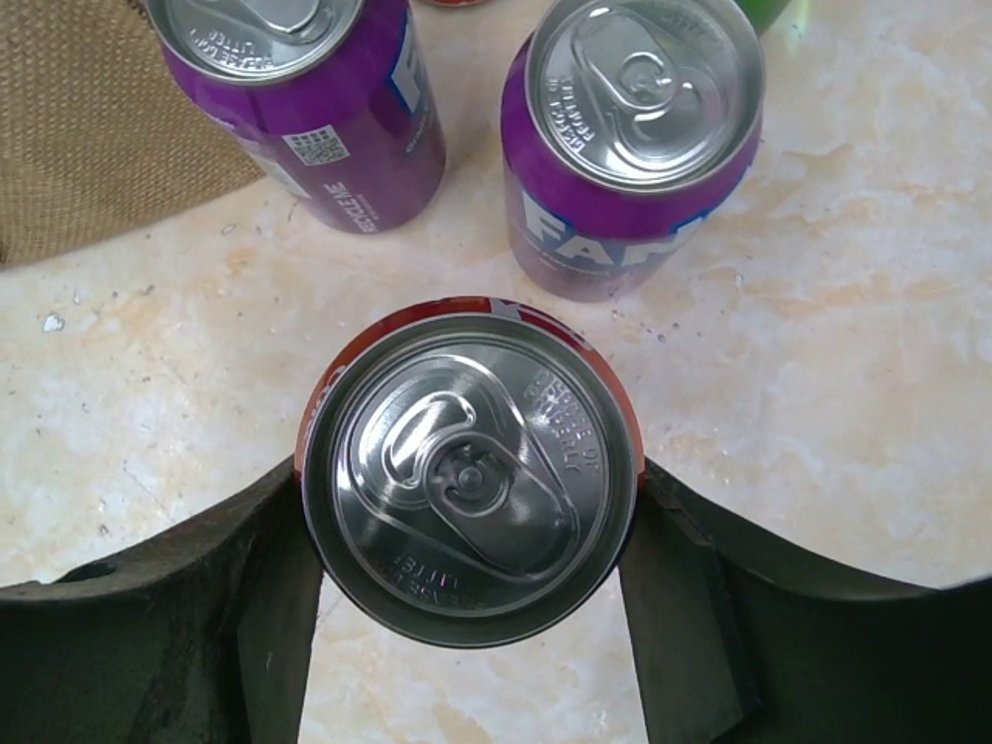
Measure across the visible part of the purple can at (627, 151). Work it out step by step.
Real size ~ 6.0 cm
Endpoints: (504, 151), (755, 151)
Size in pixels = 755 - 504 = 251 px
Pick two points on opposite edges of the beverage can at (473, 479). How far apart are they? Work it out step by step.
Real size ~ 5.9 cm
Endpoints: (438, 300), (505, 643)
Size in pixels = sqrt((505 - 438)**2 + (643 - 300)**2) = 349 px
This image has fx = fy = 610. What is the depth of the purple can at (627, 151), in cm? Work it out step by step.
Distance = focal length * real size / size in pixels = 610 * 6.0 / 251 = 14.6 cm
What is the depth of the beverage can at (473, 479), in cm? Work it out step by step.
Distance = focal length * real size / size in pixels = 610 * 5.9 / 349 = 10.3 cm
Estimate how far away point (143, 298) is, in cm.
25.5
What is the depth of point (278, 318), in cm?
25.2
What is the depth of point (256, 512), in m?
0.098
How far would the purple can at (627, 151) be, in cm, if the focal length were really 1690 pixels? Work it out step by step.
Distance = focal length * real size / size in pixels = 1690 * 6.0 / 251 = 40.4 cm
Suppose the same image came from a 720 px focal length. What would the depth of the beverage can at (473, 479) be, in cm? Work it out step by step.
Distance = focal length * real size / size in pixels = 720 * 5.9 / 349 = 12.2 cm
